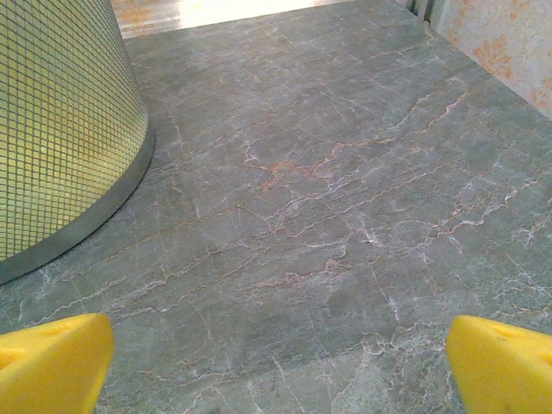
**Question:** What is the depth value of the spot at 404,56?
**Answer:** 12.6 in or so.

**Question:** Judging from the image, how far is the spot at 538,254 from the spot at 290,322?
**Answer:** 5.4 in or so.

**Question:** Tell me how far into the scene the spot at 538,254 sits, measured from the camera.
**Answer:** Depth: 7.0 in.

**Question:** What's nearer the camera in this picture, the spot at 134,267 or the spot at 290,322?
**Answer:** The spot at 290,322, I think.

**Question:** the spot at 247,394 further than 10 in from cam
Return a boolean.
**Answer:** False

